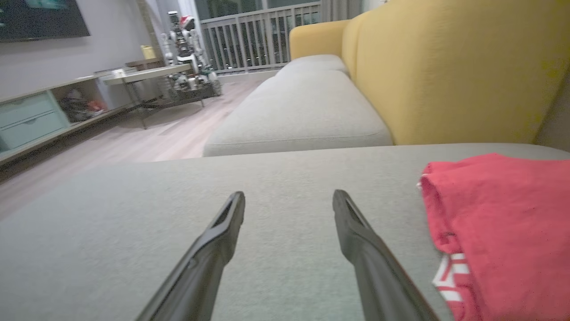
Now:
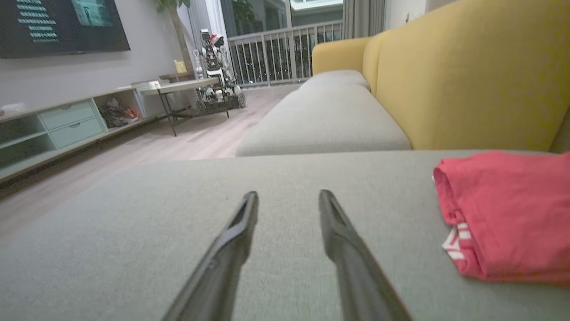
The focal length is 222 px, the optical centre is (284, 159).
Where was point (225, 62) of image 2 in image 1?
[198, 46]
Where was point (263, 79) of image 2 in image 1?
[240, 65]
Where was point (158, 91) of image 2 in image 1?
[123, 80]
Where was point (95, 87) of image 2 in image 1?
[52, 77]
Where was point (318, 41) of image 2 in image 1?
[296, 23]
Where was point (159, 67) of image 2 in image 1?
[124, 53]
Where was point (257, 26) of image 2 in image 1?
[232, 7]
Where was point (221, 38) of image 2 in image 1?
[191, 21]
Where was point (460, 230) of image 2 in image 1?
[455, 261]
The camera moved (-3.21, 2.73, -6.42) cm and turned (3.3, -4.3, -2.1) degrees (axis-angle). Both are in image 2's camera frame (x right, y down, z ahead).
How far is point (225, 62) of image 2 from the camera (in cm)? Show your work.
In image 1: (198, 46)
Lens distortion: small
With the camera's turn undone = (198, 46) rotated by (-3.3, 4.3, 2.1) degrees = (222, 62)
Parallax in x = 222 − 225 = -3 px, too small to triangulate
Estimated depth ≈ 298.4 cm
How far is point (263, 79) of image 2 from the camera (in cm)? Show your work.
In image 1: (240, 65)
Lens distortion: small
With the camera's turn undone = (240, 65) rotated by (-3.3, 4.3, 2.1) degrees = (261, 80)
Parallax in x = 261 − 263 = -2 px, too small to triangulate
Estimated depth ≈ 392.6 cm
